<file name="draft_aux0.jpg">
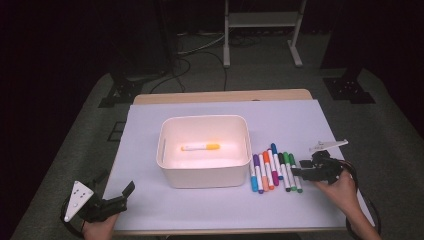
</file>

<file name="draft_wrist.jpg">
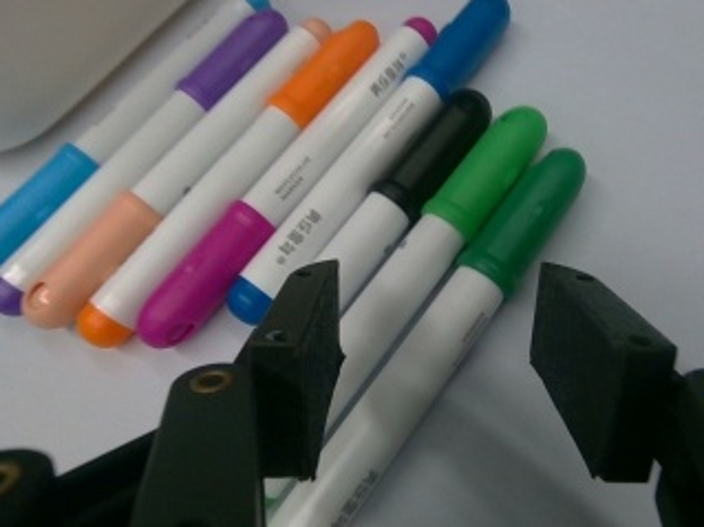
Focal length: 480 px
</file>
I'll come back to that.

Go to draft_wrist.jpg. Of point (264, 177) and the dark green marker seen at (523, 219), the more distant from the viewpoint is point (264, 177).
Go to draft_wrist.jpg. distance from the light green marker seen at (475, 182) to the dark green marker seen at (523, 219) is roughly 1.7 centimeters
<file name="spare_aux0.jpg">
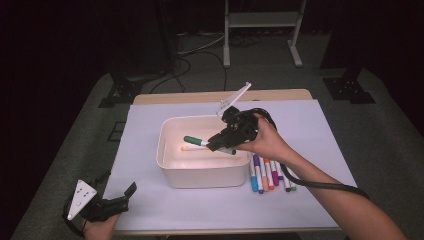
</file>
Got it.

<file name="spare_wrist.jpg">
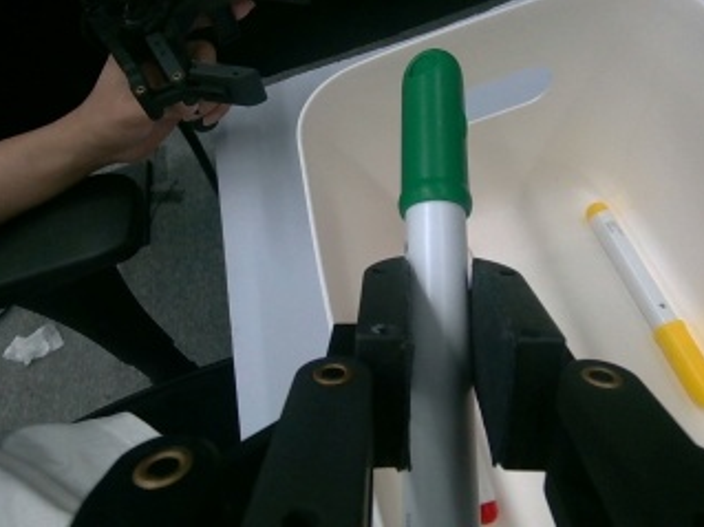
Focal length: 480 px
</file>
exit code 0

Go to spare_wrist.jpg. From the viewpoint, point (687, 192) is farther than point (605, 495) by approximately 18.7 centimeters.
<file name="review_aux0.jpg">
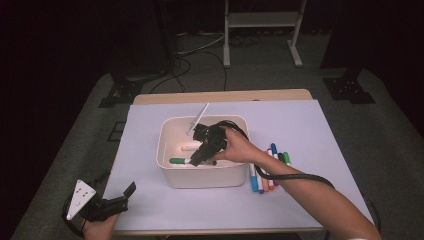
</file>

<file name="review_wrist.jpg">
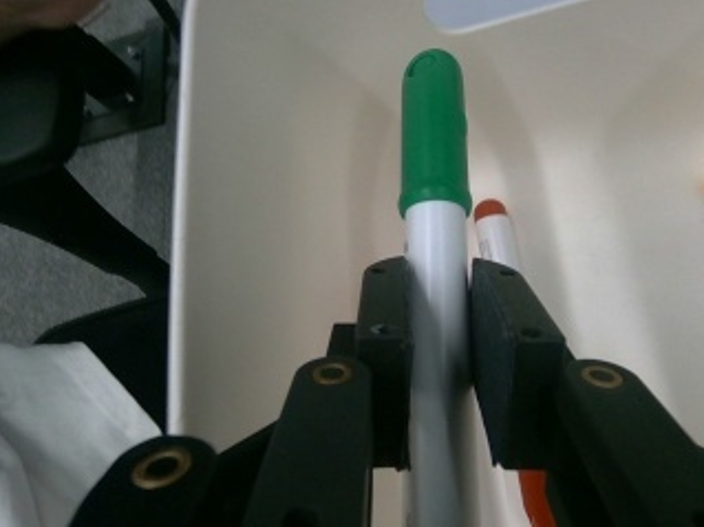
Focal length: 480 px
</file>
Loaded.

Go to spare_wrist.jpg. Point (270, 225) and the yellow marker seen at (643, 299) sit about 26.6 centimeters from each other.
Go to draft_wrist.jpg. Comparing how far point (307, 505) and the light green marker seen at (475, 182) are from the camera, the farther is the light green marker seen at (475, 182).
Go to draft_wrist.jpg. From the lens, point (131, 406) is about 14.3 centimeters away.
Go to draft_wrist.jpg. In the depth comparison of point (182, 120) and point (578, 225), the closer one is point (578, 225).
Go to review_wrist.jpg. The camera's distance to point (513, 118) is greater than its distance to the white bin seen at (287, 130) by 6.1 centimeters.
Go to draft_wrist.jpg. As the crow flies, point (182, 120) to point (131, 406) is 9.3 centimeters.
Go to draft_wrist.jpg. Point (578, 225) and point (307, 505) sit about 10.4 centimeters from each other.
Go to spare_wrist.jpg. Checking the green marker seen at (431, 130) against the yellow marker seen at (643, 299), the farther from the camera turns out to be the yellow marker.
